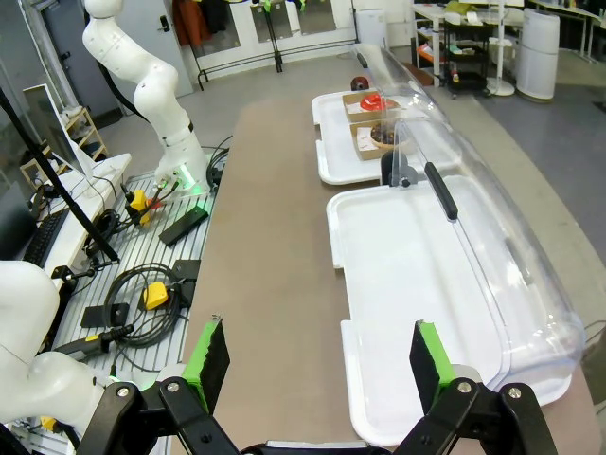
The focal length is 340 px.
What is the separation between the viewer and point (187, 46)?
3669 millimetres

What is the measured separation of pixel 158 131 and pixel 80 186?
1.646 feet

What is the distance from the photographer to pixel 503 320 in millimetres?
261

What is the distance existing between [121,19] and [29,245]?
3.447 metres

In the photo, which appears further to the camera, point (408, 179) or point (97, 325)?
point (97, 325)

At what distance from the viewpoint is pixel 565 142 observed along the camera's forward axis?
2.108m

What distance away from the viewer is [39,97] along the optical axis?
0.794m

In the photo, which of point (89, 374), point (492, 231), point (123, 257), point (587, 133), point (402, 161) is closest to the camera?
point (492, 231)

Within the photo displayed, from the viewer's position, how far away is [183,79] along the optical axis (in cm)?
371.7

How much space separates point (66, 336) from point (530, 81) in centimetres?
384.8

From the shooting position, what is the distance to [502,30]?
231.4cm

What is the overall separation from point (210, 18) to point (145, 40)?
0.819 m

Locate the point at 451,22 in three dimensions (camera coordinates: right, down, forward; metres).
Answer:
(1.287, -1.865, 2.405)

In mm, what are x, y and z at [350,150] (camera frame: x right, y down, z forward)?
(111, -202, 791)

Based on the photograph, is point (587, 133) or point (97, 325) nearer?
point (97, 325)

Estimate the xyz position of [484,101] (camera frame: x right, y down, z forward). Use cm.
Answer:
(164.9, -122.4, 268.4)

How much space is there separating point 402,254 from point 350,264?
0.291 ft

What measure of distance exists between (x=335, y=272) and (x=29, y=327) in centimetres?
47.8

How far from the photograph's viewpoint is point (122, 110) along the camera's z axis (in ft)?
12.733

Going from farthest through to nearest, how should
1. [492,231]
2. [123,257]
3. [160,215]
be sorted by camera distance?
1. [160,215]
2. [123,257]
3. [492,231]

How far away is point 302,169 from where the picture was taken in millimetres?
791

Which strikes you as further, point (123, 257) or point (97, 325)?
point (123, 257)

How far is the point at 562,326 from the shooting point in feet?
0.845
